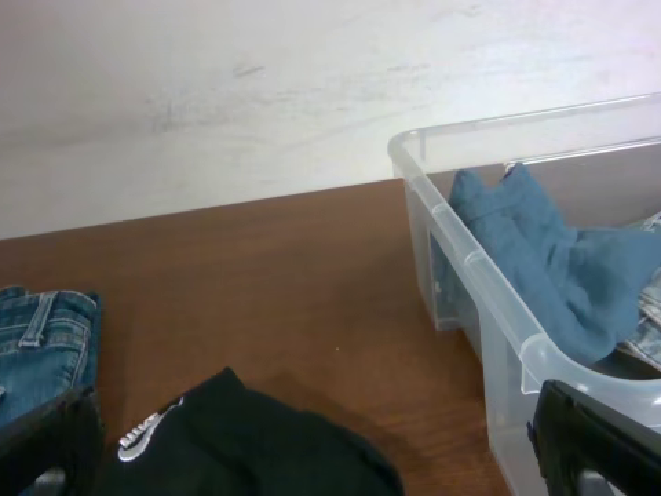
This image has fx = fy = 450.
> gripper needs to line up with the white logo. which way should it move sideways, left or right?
left
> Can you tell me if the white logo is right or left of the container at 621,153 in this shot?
left
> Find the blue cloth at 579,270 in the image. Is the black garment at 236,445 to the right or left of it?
left
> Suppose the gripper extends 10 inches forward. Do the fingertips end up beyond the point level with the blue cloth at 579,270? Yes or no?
Yes.
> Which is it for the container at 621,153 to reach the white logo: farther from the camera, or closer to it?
closer
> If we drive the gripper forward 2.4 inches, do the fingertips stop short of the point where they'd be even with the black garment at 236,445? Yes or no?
Yes.
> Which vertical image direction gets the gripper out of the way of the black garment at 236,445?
up
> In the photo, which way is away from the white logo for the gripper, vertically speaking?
up
